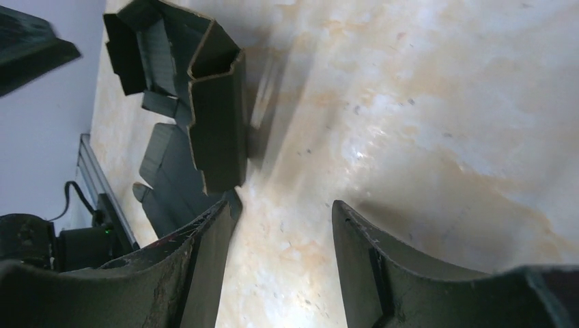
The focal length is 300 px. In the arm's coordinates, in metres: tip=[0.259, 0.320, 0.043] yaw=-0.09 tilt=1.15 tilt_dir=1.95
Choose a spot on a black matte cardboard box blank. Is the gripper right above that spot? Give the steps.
Black matte cardboard box blank: pixel (177, 59)
Where the gripper would land: (318, 204)
Gap right in the image ≈ -0.133 m
Gap up in the image ≈ 0.119 m
Image right, in the arm's axes = (cos(yaw), sin(yaw)) = (cos(-0.09), sin(-0.09)) = (0.996, -0.090)
Image up, in the arm's axes = (-sin(yaw), cos(yaw)) = (0.090, 0.996)
Move = gap right × image right + gap up × image up = -0.133 × (0.996, -0.090) + 0.119 × (0.090, 0.996) = (-0.122, 0.130) m
Goal = tip + move = (0.259, 0.320) + (-0.122, 0.130) = (0.137, 0.450) m
Length of the move = √((-0.122)² + 0.130²) = 0.178 m
Lined up (within 0.02 m)? 0.178 ≥ 0.02, so no
